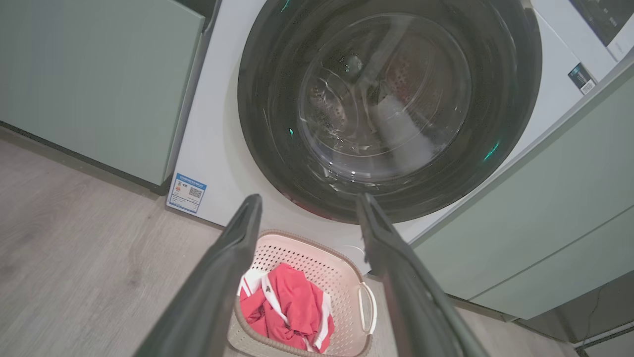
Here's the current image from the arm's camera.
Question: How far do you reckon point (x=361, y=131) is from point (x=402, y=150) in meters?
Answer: Approx. 0.098 m

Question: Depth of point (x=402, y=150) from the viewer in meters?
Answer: Approx. 0.518 m

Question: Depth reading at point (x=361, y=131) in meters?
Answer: Approx. 0.507 m

